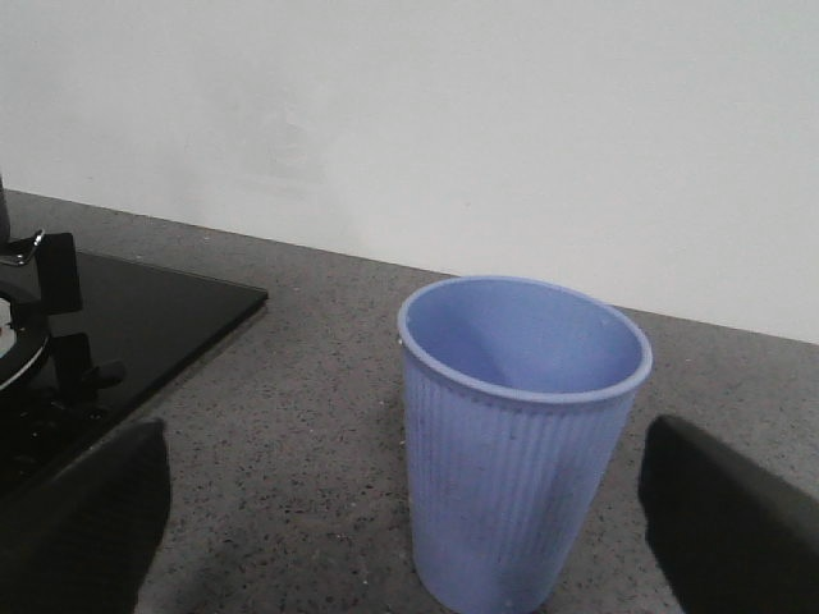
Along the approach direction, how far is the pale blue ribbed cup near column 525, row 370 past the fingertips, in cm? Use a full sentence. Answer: Moving straight along its axis, the tool tip reaches the level of the pale blue ribbed cup near column 525, row 370 after 12cm.
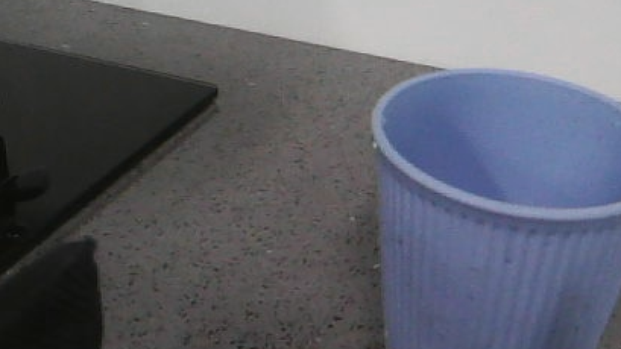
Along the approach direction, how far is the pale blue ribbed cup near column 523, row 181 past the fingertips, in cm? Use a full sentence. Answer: Moving straight along its axis, the tool tip reaches the level of the pale blue ribbed cup near column 523, row 181 after 12cm.
